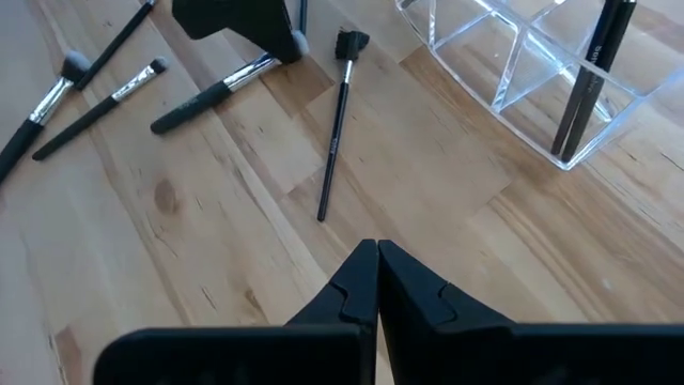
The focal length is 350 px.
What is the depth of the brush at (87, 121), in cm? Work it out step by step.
Physical size ≈ 13.8 cm
Endpoints: (37, 160), (166, 60)
Apparent size = √((166 − 37)² + (160 − 60)²) = 163 px
Depth = focal length × physical size ÷ apparent size = 350 × 13.8 ÷ 163 = 29.6 cm
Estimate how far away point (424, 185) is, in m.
0.224
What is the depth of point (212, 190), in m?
0.251
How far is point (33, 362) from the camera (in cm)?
23.2
